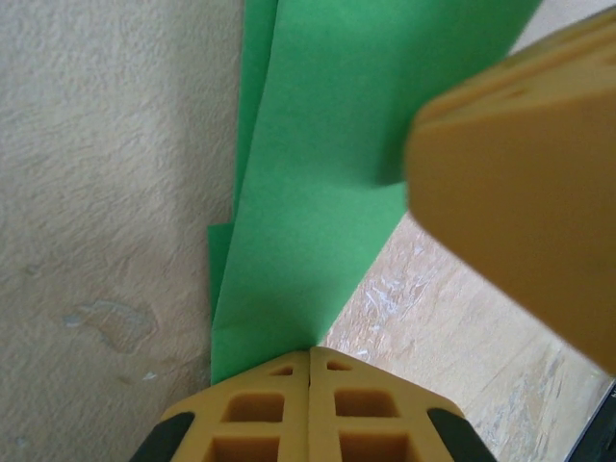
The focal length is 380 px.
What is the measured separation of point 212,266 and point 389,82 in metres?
0.05

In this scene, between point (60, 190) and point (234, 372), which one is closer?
point (60, 190)

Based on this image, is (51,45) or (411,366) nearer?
(51,45)

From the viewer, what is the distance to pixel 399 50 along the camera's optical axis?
0.07 m

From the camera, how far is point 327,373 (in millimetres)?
77

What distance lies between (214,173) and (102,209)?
20 mm

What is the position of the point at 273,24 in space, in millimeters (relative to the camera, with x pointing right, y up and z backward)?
(-6, 38, -69)

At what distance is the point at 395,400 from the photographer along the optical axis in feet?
0.22

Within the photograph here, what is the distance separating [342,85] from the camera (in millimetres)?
68

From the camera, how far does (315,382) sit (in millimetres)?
73

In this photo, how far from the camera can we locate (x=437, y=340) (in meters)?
0.13

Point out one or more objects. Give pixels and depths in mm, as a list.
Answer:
- green paper (318, 192): 74 mm

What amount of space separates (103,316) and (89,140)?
3.0 centimetres

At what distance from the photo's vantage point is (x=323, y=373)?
0.251ft

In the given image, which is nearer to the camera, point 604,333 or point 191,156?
point 604,333

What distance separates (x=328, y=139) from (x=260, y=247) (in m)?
0.03

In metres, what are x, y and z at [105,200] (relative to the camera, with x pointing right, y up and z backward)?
(-0.033, 0.005, -0.061)

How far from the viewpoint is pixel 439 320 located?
13.0cm
